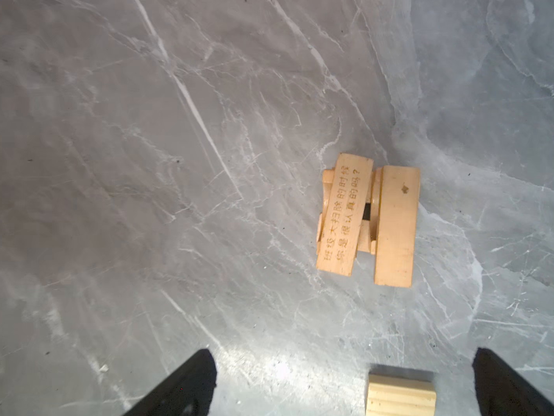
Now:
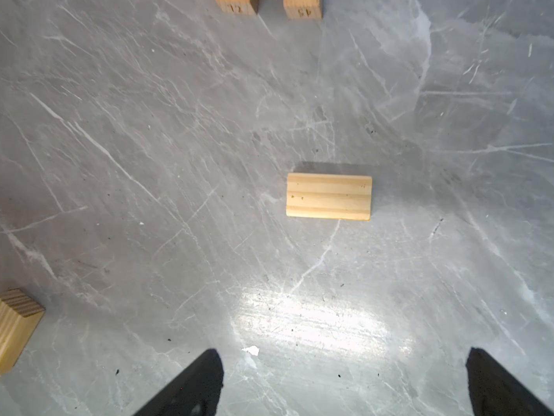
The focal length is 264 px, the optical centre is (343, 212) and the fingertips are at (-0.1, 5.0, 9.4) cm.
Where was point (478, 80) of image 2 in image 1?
[518, 314]
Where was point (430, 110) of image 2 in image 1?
[480, 334]
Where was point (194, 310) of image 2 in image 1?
out of view
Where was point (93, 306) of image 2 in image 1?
out of view
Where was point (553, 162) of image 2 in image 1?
out of view
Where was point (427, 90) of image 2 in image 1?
[478, 318]
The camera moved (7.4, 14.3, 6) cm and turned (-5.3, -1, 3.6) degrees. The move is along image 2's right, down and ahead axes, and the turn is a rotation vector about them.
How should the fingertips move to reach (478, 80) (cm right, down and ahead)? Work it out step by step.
Match in image 1: (518, 314)
Lens distortion: small, but non-square pixels can throw off triangulation
Depth by eye ≈ 18.8 cm
Right of the camera ≈ 9.6 cm
Down from the camera ≈ -8.8 cm
From the fingertips = (right, down, depth) - fingertips = (9.6, -8.8, 18.8) - (-0.1, 5.0, 9.4) = (9.7, -13.8, 9.4) cm
If I closed now, would that point be between the fingertips? no
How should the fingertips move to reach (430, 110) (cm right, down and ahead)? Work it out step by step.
Match in image 1: (480, 334)
Lens distortion: small, but non-square pixels can throw off triangulation
Depth by eye ≈ 19.1 cm
Right of the camera ≈ 6.3 cm
Down from the camera ≈ -6.9 cm
From the fingertips = (right, down, depth) - fingertips = (6.3, -6.9, 19.1) - (-0.1, 5.0, 9.4) = (6.4, -11.9, 9.7) cm
If I closed now, would that point be between the fingertips? no
